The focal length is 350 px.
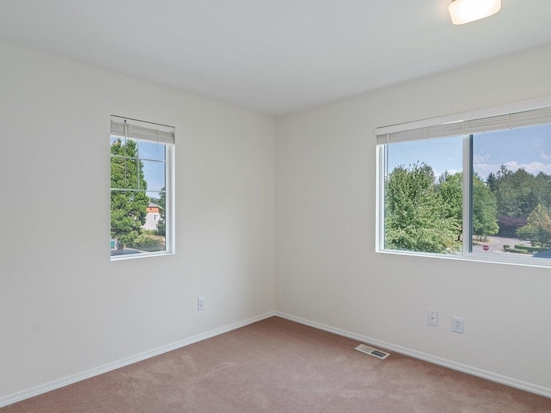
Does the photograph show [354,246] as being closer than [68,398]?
No

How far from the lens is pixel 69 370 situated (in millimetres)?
2556

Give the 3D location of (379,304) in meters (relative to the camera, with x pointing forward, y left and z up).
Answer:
(3.30, -0.98, -0.92)

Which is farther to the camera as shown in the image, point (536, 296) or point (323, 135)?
point (323, 135)

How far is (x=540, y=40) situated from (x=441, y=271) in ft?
5.80

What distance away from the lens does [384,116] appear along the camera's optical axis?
3294 mm

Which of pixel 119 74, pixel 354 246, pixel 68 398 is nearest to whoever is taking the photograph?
pixel 68 398

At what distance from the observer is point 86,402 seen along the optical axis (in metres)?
2.30

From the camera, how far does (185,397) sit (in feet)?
7.78

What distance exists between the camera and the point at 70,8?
198 centimetres

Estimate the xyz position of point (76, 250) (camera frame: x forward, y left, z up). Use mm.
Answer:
(2621, 1503, -334)

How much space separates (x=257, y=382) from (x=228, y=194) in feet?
6.17

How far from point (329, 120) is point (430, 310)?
6.79ft

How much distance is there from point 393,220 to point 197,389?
2219 mm

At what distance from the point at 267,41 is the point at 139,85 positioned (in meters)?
1.29

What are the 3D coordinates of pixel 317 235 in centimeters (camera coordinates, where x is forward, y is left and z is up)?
(382, -46, -32)

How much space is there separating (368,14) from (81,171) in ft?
7.43

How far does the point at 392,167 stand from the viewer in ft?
11.0

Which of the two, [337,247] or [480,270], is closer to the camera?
[480,270]

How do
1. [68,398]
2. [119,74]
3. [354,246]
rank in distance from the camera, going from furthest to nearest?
[354,246] > [119,74] > [68,398]

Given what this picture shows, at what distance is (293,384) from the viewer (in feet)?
8.43

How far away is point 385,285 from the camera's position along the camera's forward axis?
326cm

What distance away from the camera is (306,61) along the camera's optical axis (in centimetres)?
269
